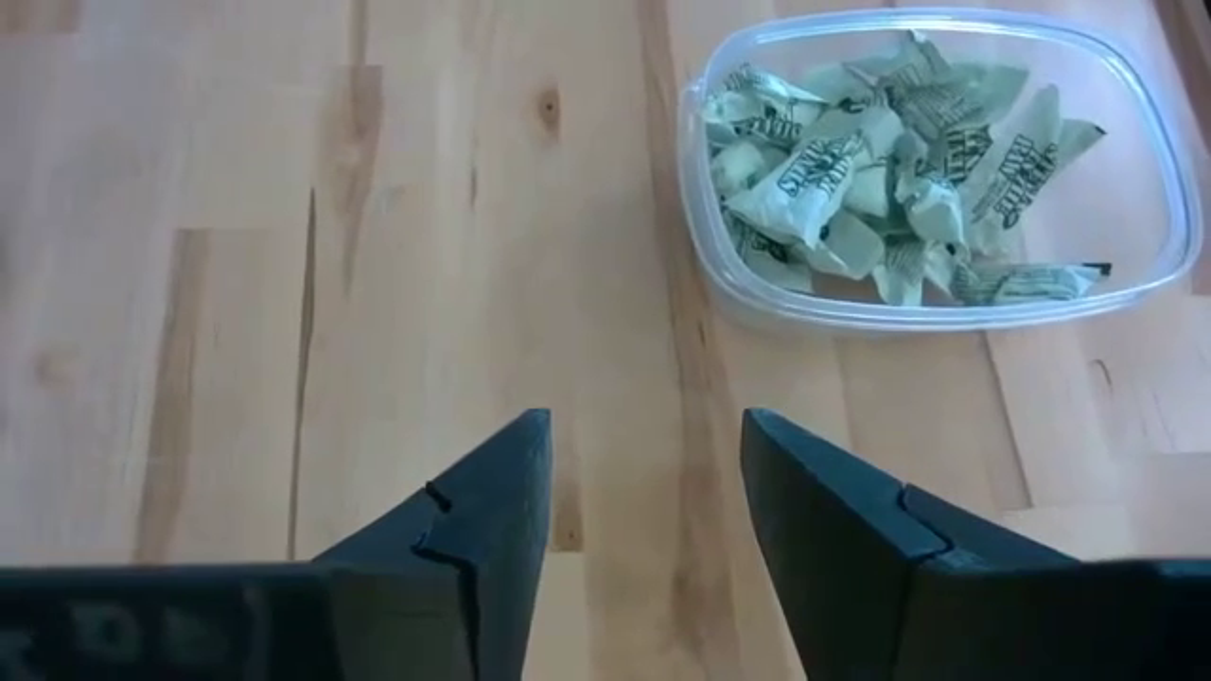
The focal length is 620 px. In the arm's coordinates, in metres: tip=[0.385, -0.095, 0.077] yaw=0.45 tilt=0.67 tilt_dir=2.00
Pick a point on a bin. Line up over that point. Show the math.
Bin: at (918, 161)
Where the gripper would land: (631, 483)
Offset right in the image ≈ 0.086 m
Offset up in the image ≈ 0.093 m
Image right, in the arm's axes = (cos(yaw), sin(yaw)) = (cos(0.45), sin(0.45)) = (0.900, 0.435)
Image up, in the arm's axes = (-sin(yaw), cos(yaw)) = (-0.435, 0.900)
Move = offset right · image right + offset up · image up = 0.086 · (0.900, 0.435) + 0.093 · (-0.435, 0.900) = (0.037, 0.121) m
New position = tip + move = (0.385, -0.095) + (0.037, 0.121) = (0.422, 0.026) m
Distance to move = √(0.037² + 0.121²) = 0.127 m
Lined up before moving (within 0.02 m)? 0.127 ≥ 0.02, so no
